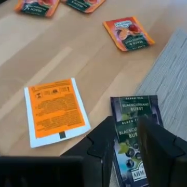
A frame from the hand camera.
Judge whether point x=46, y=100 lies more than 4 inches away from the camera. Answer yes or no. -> yes
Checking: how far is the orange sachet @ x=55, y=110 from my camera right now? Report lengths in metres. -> 0.209
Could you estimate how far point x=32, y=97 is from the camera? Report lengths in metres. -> 0.217
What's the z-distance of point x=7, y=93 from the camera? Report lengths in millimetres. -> 220
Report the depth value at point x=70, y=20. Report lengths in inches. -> 11.8
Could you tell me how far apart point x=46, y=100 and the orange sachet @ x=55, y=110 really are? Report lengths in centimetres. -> 1.8
